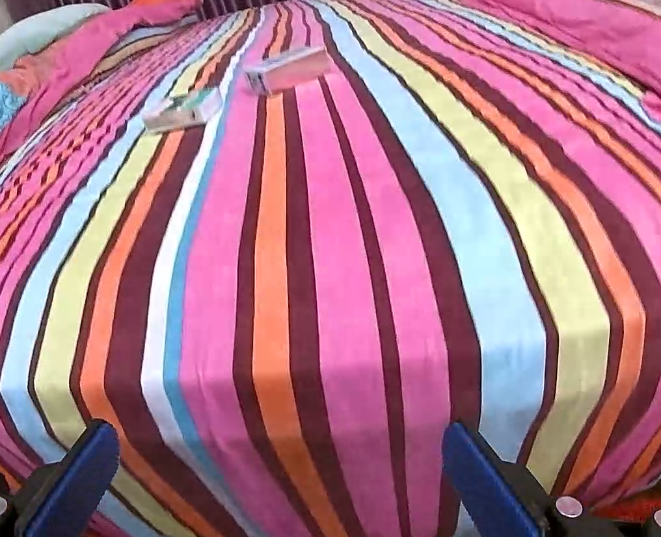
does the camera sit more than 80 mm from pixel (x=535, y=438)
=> Yes.
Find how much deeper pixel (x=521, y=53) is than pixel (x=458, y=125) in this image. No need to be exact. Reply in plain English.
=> 135 mm farther.
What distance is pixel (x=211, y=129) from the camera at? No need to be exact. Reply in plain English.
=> 341 mm or so.
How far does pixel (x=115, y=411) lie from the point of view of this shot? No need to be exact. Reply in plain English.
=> The depth is 169 mm.
